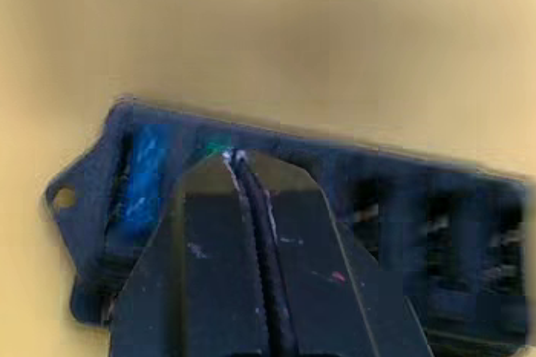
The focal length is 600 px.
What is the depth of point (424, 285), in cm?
11.7
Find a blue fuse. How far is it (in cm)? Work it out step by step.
Pixel: (140, 207)
Edge pixels: (133, 237), (156, 126)
Apparent size = √((156 - 133)² + (237 - 126)²) = 113 px
Actual size ≈ 2.3 cm
Depth = focal length · actual size / apparent size = 600 · 2.3 / 113 = 12.2 cm
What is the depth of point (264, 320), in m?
0.060
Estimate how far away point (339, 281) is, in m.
0.064
